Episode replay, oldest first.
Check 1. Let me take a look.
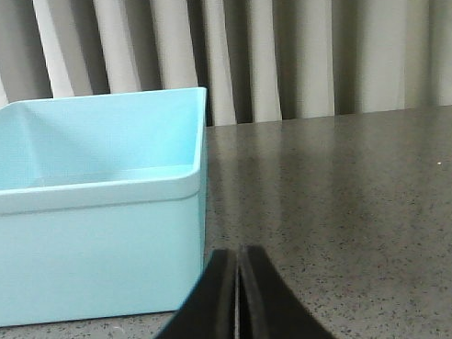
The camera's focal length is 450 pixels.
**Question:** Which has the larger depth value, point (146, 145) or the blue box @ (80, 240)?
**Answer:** Point (146, 145)

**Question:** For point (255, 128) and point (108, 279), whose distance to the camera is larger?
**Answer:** Point (255, 128)

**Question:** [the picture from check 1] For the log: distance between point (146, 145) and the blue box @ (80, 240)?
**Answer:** 12.3 inches

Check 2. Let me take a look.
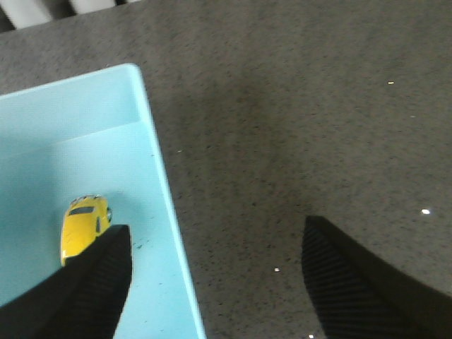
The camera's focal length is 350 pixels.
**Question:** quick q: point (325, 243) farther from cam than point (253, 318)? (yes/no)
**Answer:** No

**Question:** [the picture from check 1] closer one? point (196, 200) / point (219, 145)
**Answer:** Point (196, 200)

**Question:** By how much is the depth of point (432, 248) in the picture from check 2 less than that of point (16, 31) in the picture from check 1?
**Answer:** 13.3 inches

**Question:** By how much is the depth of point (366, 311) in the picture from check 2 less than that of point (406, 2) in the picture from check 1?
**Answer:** 25.1 inches

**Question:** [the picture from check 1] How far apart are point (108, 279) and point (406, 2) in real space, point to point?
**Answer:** 25.5 inches

